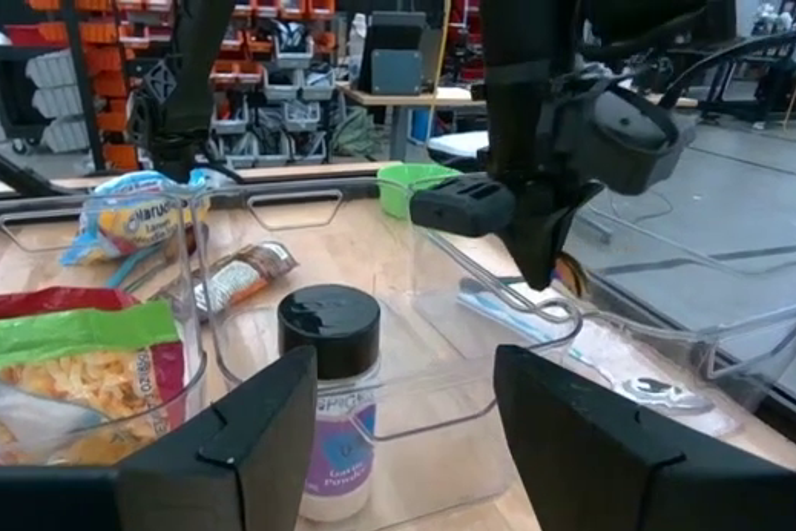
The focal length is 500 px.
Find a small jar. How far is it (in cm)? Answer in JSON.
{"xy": [328, 313], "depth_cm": 21.0}
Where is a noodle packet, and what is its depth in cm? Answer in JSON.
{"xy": [2, 390], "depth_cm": 15.0}
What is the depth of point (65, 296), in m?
0.189
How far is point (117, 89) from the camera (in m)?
2.417
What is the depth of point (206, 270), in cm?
45.7
